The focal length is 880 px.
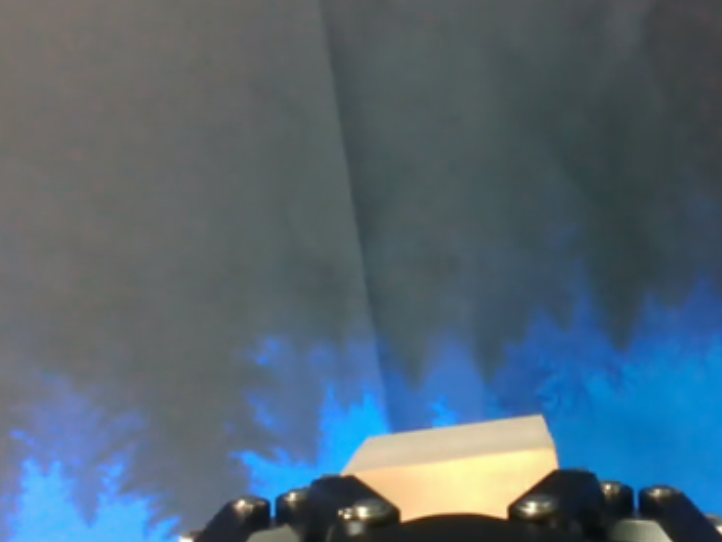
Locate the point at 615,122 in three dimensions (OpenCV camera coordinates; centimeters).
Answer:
(9.5, -5.6, 32.3)

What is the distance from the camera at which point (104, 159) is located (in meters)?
0.352

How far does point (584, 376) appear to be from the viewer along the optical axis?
0.325 m

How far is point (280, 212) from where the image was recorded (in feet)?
1.122

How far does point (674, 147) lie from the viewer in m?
0.320

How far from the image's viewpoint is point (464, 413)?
0.331 metres

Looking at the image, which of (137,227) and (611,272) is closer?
(611,272)

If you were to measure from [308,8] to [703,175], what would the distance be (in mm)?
163

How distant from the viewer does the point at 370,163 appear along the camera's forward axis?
337 mm

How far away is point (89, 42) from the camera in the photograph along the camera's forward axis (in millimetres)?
353

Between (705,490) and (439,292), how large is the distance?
4.83 inches

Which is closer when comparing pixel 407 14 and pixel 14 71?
pixel 407 14

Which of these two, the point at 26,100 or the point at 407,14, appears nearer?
the point at 407,14

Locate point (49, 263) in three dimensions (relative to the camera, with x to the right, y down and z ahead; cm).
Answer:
(-11.7, -0.3, 35.5)

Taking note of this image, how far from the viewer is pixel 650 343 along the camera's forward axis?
0.321 metres

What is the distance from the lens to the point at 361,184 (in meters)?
0.338

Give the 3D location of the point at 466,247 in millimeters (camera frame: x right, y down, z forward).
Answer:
(40, -9, 332)

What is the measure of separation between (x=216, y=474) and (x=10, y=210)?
128 mm

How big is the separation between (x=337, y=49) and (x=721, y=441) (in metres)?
0.206

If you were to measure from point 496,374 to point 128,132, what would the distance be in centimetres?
16.8

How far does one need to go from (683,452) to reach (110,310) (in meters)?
0.222
